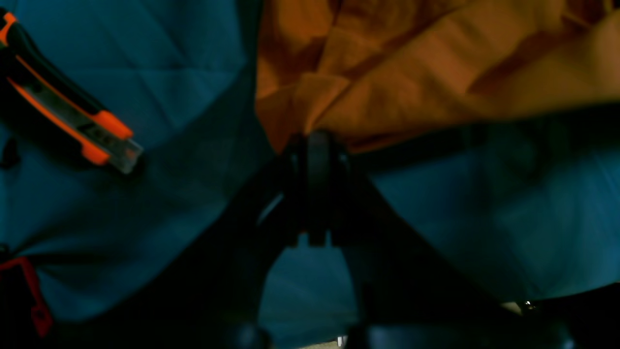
Measure the straight-line distance from pixel (85,249) to pixel (220,197). [inches] Return JSON.
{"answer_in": 3.7}
Give me the depth of pixel (114,80). [inches] Return JSON.
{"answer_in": 7.0}
If I drew a straight line from pixel (502,122) to pixel (278,310), how long would it be? [inches] Return JSON.
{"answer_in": 8.9}
Pixel (220,197) — depth? [inches] Return JSON.
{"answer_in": 7.2}
